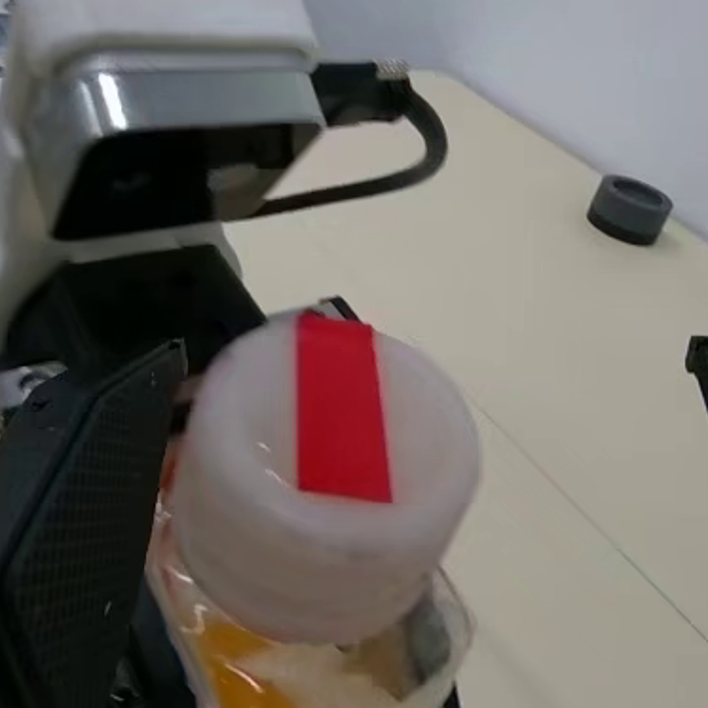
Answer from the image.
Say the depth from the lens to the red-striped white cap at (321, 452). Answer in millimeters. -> Approximately 97 mm
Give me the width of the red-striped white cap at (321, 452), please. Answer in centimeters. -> Approximately 4 cm
